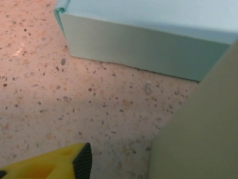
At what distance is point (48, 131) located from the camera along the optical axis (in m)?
0.121

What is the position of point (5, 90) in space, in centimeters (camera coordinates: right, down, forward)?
(-7.7, 0.1, 12.9)

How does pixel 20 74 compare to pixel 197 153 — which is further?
pixel 20 74

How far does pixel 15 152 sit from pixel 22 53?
6.9 centimetres

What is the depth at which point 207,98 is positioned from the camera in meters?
0.060

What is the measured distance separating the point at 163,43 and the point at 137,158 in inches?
2.82

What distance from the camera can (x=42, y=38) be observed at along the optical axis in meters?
0.144

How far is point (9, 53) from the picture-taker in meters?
0.139

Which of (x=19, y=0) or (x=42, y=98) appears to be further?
(x=19, y=0)

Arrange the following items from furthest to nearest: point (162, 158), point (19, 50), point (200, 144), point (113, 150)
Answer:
point (19, 50)
point (113, 150)
point (162, 158)
point (200, 144)

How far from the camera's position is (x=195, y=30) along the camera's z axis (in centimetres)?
10.0

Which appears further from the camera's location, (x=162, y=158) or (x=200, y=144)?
(x=162, y=158)

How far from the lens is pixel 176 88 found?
5.24 inches

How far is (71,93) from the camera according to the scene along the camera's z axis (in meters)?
0.130

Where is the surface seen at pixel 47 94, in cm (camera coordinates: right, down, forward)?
(-4.8, 0.3, 12.9)

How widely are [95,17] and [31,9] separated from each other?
0.082 meters

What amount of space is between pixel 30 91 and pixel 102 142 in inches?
2.34

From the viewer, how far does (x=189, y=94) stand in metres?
0.132

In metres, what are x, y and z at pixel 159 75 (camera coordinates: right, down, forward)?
(0.030, -0.010, 0.136)

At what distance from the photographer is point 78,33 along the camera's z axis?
11.4cm

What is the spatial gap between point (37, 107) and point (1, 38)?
63mm

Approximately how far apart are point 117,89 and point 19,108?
0.065m

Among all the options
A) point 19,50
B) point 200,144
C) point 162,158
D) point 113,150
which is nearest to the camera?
point 200,144
